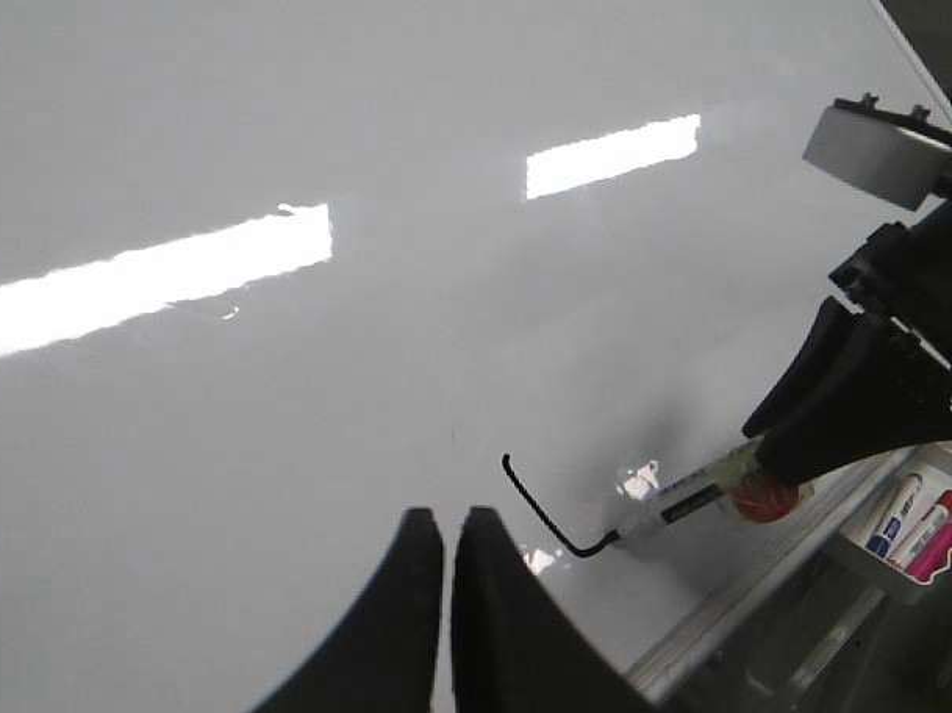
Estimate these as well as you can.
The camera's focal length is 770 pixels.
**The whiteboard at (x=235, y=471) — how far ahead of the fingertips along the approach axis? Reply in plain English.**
In the pointing direction, the distance still to close between the jaws and the whiteboard at (x=235, y=471) is 15.5 centimeters.

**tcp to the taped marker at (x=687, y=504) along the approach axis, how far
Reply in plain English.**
Projected onto the approach axis, the distance from the fingertips to the taped marker at (x=687, y=504) comes to 19.5 centimeters.

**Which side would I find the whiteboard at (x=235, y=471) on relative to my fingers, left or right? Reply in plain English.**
The whiteboard at (x=235, y=471) lies to the gripper's left.

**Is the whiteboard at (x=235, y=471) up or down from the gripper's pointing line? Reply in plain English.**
To aim directly at the whiteboard at (x=235, y=471), the end effector must shift, in its own frame, down.

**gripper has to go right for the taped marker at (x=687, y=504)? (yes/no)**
Yes.

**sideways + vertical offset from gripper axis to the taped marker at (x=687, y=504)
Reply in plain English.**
To center the taped marker at (x=687, y=504) on the tool axis, the gripper moves 10.6 centimeters to the right and 11.3 centimeters down.

